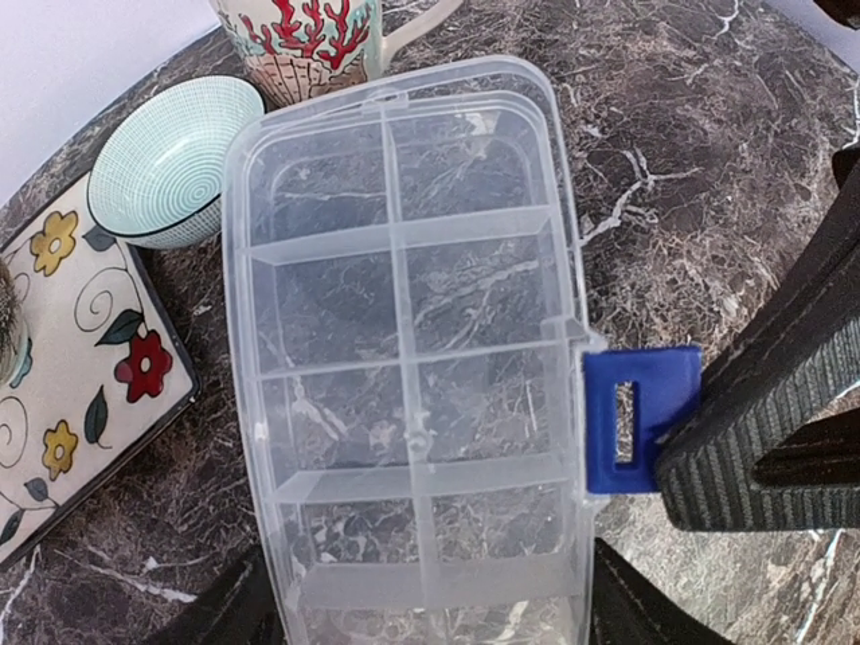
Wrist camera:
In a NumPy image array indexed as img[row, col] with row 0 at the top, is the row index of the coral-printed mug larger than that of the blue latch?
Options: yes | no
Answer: no
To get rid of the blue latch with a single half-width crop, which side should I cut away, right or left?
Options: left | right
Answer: right
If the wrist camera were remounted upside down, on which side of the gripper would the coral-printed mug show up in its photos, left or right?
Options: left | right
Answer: right
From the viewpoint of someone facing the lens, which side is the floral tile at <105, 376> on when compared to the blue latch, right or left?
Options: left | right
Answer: right
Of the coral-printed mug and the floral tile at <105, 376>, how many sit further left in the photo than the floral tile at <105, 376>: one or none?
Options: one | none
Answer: none
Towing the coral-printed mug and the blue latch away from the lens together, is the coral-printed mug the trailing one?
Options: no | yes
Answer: no
